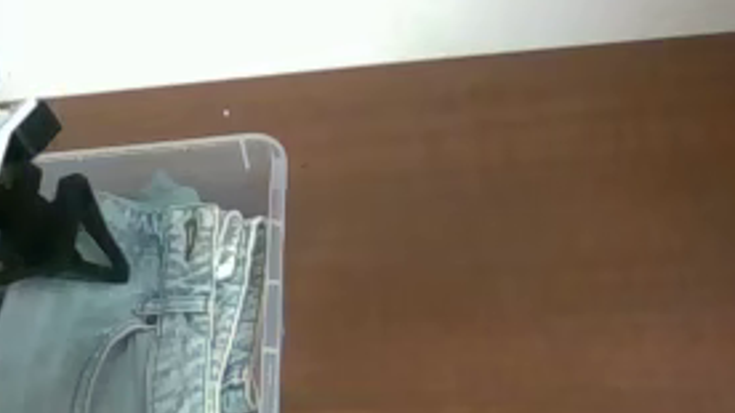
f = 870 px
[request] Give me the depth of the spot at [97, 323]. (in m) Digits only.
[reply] 0.578
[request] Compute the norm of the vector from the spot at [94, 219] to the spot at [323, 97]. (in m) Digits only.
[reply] 0.379
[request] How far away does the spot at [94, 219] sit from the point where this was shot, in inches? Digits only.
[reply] 20.7
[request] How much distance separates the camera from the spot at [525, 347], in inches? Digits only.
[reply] 25.8
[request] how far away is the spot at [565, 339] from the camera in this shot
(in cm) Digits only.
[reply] 65.9
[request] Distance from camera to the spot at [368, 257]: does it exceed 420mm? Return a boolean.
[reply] True
